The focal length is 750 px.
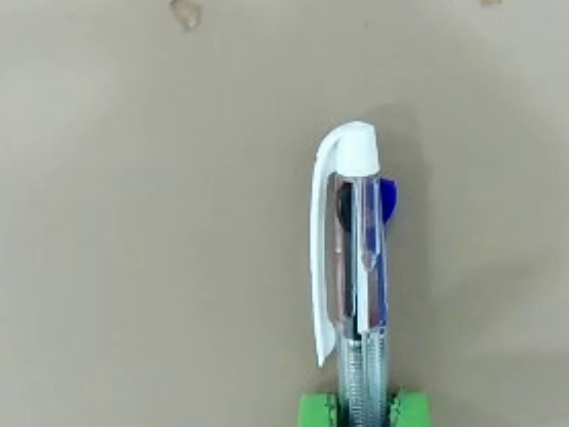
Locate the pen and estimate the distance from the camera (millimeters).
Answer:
(354, 280), 132 millimeters

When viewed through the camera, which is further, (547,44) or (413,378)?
(413,378)

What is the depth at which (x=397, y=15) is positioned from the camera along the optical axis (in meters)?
0.127

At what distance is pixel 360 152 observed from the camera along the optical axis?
0.411ft

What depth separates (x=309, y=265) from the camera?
0.144 m

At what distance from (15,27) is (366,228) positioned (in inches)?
2.96

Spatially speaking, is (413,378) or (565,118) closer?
(565,118)

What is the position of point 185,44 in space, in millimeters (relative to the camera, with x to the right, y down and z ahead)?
(-18, -30, 131)

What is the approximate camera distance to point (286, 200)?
14.0 cm

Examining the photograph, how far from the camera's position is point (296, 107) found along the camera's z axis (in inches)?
5.27

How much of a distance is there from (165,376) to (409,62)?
0.271 ft

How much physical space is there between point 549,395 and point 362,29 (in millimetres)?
87

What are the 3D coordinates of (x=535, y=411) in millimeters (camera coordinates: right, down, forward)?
(55, 43, 153)

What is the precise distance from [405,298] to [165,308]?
0.049 m

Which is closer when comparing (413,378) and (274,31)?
(274,31)

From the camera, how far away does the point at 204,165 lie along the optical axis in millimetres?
139

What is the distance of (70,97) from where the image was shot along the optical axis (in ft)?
0.446

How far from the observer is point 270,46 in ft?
0.427
